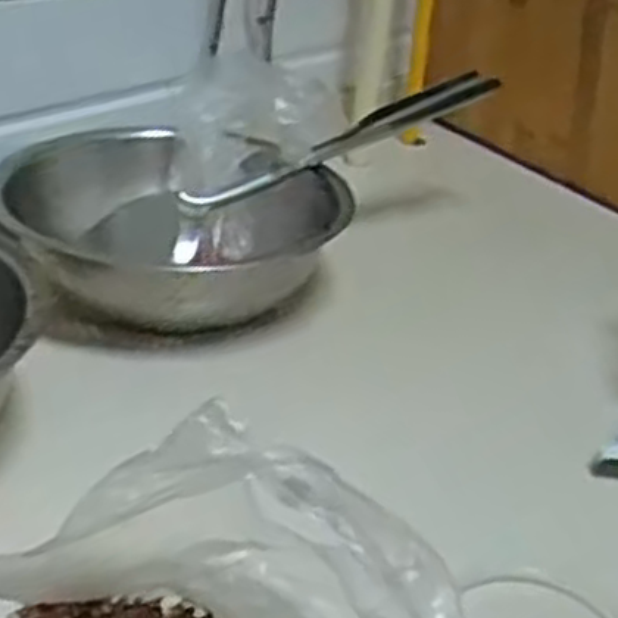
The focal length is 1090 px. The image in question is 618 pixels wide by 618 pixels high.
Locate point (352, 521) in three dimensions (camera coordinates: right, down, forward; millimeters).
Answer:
(14, 67, 357)

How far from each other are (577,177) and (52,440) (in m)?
0.602

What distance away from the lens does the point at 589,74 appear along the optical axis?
0.950 metres

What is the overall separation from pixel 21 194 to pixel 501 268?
0.357 metres

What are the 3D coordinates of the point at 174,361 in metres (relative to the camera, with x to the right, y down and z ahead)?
(-0.084, 0.032, 0.691)

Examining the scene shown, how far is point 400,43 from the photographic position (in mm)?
1082

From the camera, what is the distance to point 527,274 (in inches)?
31.70

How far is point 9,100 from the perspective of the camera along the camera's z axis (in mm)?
775

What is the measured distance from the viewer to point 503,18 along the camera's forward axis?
1027 mm

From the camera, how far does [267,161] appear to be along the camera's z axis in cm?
78.5

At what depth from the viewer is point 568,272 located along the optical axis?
2.497ft

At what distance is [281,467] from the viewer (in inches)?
13.93

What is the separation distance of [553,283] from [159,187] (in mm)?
288

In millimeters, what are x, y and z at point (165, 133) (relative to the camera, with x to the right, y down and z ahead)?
(-99, -122, 751)

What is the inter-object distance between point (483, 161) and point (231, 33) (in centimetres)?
22.8

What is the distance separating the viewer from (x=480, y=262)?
85.1 cm

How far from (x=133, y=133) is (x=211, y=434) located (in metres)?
0.426
